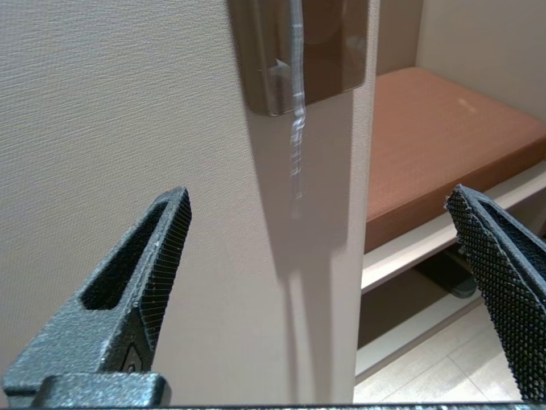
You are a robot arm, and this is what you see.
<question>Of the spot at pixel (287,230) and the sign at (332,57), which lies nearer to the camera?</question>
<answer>The sign at (332,57)</answer>
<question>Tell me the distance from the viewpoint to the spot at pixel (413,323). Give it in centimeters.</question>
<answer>Approximately 92.5 centimeters</answer>
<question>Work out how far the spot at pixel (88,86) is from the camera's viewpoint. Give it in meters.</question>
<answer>Approximately 0.175 meters</answer>
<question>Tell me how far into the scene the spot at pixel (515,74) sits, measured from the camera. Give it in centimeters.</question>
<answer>Approximately 80.4 centimeters</answer>
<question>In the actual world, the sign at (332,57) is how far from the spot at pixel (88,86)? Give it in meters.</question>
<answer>Approximately 0.127 meters</answer>
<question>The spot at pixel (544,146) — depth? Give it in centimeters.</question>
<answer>Approximately 77.0 centimeters</answer>
